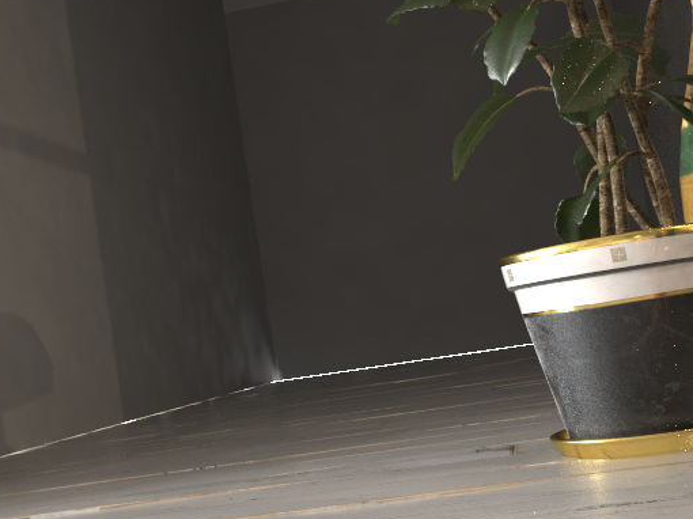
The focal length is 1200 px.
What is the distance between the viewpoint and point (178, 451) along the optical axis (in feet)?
9.72

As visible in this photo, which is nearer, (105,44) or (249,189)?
(105,44)

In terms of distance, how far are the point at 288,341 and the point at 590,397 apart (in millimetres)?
6749

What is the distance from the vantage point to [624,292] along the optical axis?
1593 millimetres

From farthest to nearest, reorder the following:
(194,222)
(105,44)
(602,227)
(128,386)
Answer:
(194,222), (105,44), (128,386), (602,227)

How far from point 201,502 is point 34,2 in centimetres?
351

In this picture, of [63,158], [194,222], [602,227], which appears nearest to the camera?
[602,227]

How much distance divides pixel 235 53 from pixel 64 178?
12.4 ft

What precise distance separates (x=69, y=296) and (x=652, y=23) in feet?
11.2

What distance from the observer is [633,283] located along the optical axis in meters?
1.59

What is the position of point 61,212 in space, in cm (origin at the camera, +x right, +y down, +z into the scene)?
(-114, -19, 480)

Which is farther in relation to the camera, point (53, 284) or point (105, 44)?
point (105, 44)

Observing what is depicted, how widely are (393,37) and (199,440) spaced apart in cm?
552

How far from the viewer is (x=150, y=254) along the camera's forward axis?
5.87 m

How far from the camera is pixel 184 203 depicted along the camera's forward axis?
6643 mm

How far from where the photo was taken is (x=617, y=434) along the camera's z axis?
5.36 feet

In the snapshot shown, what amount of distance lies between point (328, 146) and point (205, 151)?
1.27 metres

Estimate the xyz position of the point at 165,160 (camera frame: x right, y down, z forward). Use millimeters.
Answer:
(-970, -526, 6402)

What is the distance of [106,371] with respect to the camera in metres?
5.01

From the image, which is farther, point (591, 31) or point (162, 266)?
point (162, 266)

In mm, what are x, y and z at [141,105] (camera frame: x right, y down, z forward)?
(-1050, -791, 6146)

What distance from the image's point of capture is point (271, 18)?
8.46 metres

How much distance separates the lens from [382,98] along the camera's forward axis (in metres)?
8.32
